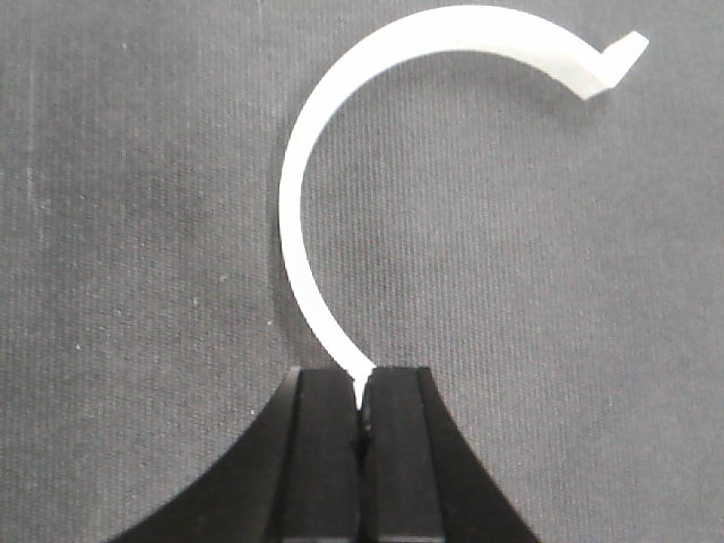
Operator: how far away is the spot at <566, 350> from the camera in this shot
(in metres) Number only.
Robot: 0.229
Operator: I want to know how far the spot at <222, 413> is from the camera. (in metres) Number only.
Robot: 0.213
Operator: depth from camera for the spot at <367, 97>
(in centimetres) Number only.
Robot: 22.9
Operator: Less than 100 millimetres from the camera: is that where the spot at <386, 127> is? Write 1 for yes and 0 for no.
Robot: 0
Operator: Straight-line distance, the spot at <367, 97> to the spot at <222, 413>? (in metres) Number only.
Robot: 0.137
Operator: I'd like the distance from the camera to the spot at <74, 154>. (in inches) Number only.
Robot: 8.5
